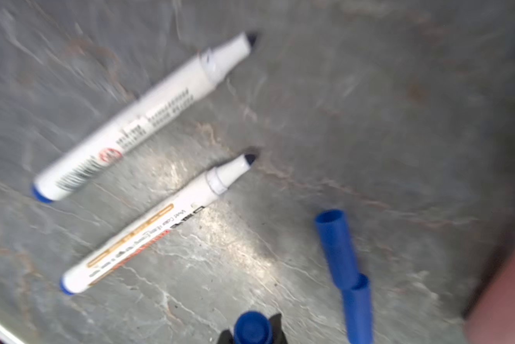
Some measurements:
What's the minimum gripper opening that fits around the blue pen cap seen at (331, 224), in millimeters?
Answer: 13 mm
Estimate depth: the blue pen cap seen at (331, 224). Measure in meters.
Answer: 0.12 m
